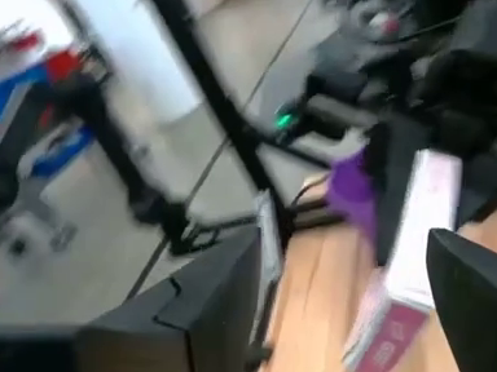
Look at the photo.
[request] Quick one: in the hand's frame, is the pink-white card pack at (396,308) up or down from the tool line, and how far?
[reply] Down: 4.1 centimetres
[request] The pink-white card pack at (396,308) — how far ahead of the fingertips along the approach axis?
[reply] 2.6 centimetres
[request] Where does the pink-white card pack at (396,308) sit laterally compared with the fingertips?
[reply] Right: 2.1 centimetres
